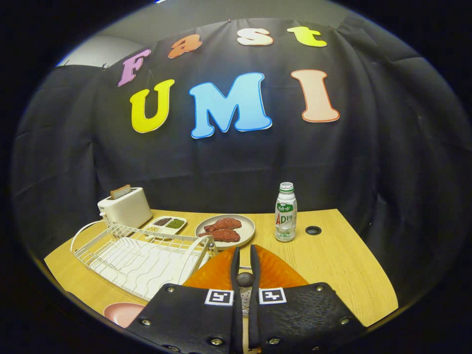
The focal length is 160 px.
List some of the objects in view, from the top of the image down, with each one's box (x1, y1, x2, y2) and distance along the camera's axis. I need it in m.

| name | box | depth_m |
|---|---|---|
| blue letter M | [189, 73, 272, 139] | 0.556 |
| yellow letter U | [129, 79, 175, 133] | 0.656 |
| white green bottle | [275, 182, 297, 242] | 0.404 |
| white toaster | [97, 187, 152, 228] | 0.528 |
| white round plate | [195, 214, 255, 250] | 0.518 |
| brown fried chicken | [204, 218, 241, 233] | 0.551 |
| brown fried chicken | [199, 229, 240, 242] | 0.481 |

